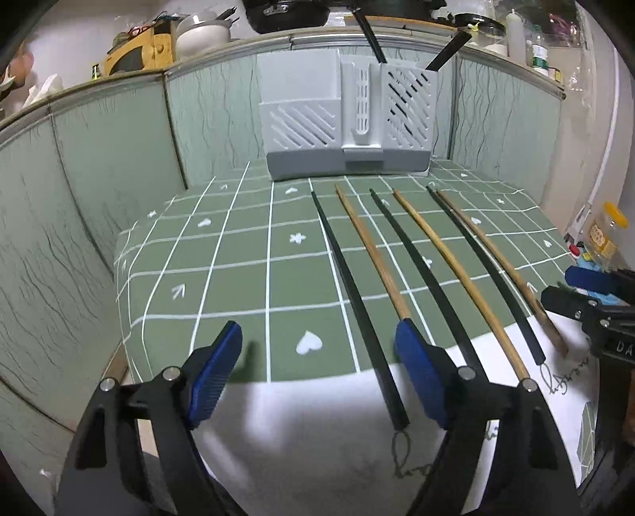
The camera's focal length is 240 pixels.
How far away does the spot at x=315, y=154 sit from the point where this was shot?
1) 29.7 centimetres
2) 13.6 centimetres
1) 29.7 centimetres
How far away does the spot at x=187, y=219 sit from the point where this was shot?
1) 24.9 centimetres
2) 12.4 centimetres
1) 24.9 centimetres
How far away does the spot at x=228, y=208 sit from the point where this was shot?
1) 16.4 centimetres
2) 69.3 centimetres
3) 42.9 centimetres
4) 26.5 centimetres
4) 26.5 centimetres
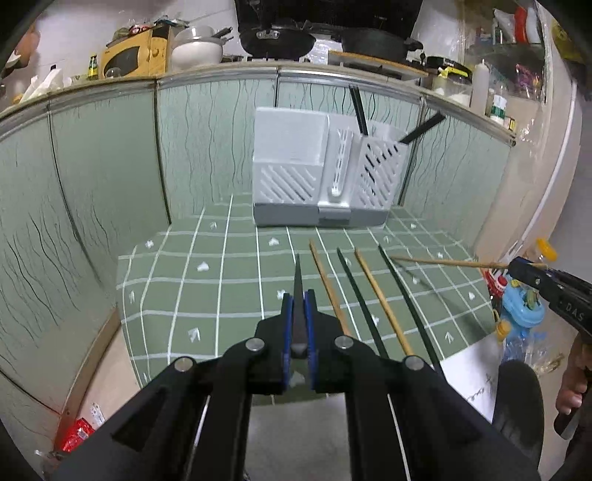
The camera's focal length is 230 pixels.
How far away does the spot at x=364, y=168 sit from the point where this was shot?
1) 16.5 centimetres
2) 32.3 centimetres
2) 32.3 centimetres
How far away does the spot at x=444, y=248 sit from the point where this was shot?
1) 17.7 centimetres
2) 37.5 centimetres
2) 37.5 centimetres
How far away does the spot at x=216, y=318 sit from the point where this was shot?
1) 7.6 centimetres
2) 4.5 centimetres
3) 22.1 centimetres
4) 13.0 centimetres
3) 22.1 centimetres
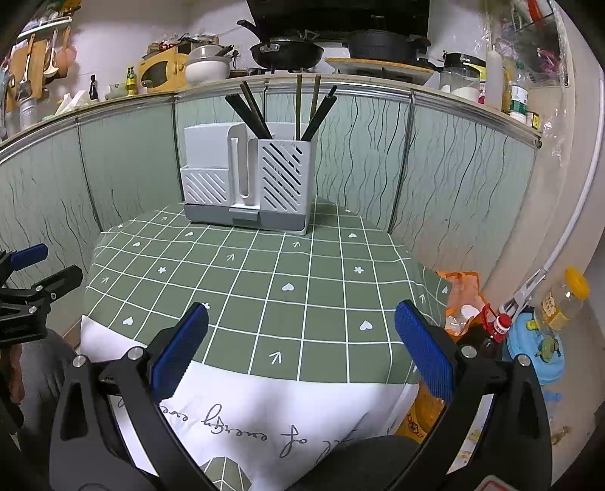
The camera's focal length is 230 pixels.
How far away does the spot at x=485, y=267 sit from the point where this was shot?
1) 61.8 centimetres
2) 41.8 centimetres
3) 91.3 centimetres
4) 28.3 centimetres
1) 61.8 centimetres
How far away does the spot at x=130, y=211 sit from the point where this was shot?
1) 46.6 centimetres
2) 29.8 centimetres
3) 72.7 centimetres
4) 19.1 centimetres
3) 72.7 centimetres
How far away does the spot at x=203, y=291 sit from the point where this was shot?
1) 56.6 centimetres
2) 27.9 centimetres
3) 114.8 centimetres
2) 27.9 centimetres
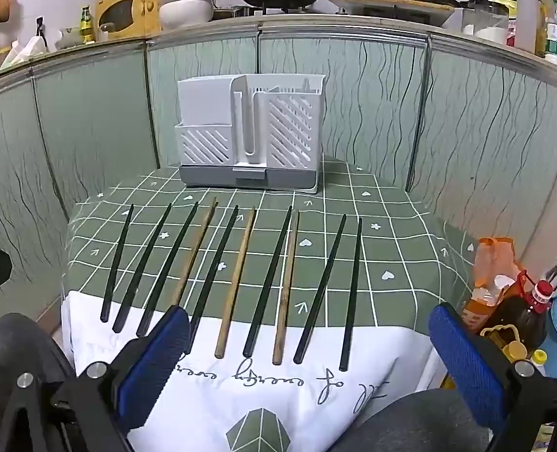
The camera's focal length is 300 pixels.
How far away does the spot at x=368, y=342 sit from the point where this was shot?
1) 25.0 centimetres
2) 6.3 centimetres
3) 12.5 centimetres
1) 25.0 centimetres
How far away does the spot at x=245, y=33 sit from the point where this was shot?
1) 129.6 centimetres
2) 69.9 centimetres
2) 69.9 centimetres
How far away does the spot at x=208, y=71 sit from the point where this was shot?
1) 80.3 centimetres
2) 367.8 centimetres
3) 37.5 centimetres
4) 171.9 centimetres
1) 80.3 centimetres
